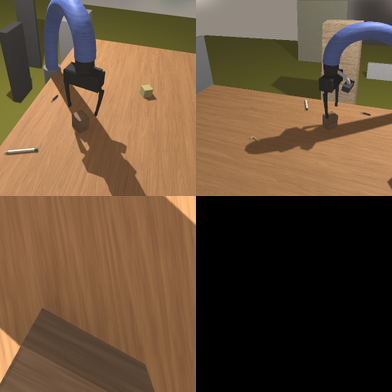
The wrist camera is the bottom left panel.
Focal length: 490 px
Measured from the camera, pixel (59,355) is 16 centimetres away.
Along the camera's viewing axis, pixel (108,261) is 21 centimetres out.
The distance separating pixel (177,208) and pixel (64,271) is roughly 5 centimetres.
The distance from pixel (141,216) to pixel (59,355) is 8 centimetres.
The distance between the lens and pixel (177,208) is 20 centimetres.
The estimated depth of pixel (141,216) from the camera is 20 centimetres.
